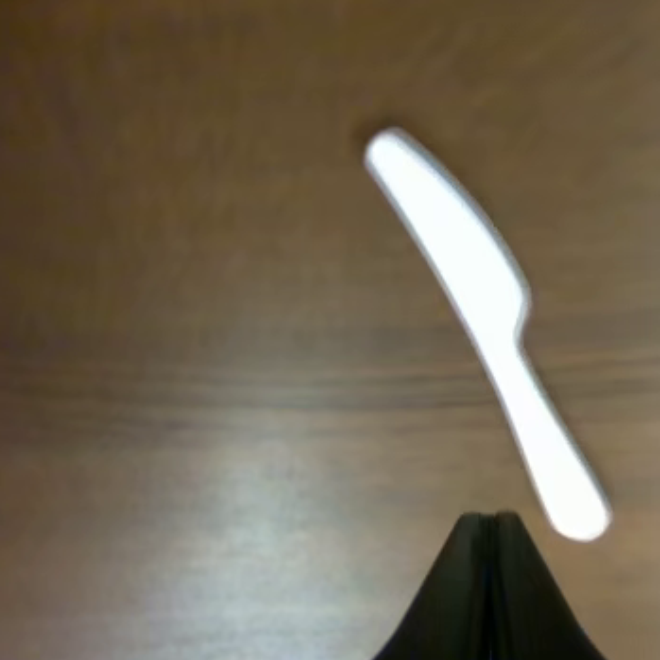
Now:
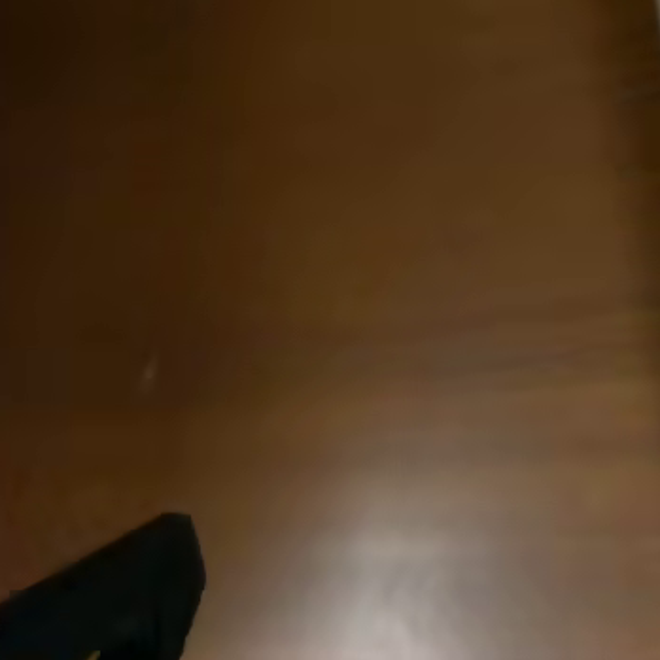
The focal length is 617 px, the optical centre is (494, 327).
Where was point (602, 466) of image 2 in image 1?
[659, 517]
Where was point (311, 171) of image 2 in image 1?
[207, 52]
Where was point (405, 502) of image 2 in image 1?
[374, 561]
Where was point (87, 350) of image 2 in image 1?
out of view
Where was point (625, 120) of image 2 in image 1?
out of view
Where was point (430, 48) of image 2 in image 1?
out of view
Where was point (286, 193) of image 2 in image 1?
[154, 91]
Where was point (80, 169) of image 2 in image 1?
out of view
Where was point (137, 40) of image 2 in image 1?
out of view
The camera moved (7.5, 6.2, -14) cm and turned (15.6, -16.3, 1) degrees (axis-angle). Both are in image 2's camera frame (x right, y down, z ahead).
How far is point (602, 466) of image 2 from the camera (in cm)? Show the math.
In image 1: (659, 517)
Lens distortion: small
Without the rotation = (659, 517) rotated by (-15.6, 16.3, -1) degrees = (920, 765)
Disparity in x = 920 - 602 = 318 px
Pixels from centre = 920 - 494 = 426 px
Depth = (focal length · move right - pixels from centre · move ahead) / disparity = (617 · 7.5 - 426 · (-14)) / 318 = (4627.5 - (-5964)) / 318 = 10591.5 / 318 = 33.3 cm
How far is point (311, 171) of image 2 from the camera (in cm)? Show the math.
In image 1: (207, 52)
Lens distortion: small
Without the rotation = (207, 52) rotated by (-15.6, 16.3, -1) degrees = (411, 253)
Disparity in x = 411 - 311 = 100 px
Pixels from centre = 411 - 494 = -83 px
Depth = (focal length · move right - pixels from centre · move ahead) / disparity = (617 · 7.5 - (-83) · (-14)) / 100 = (4627.5 - 1162) / 100 = 3465.5 / 100 = 34.7 cm
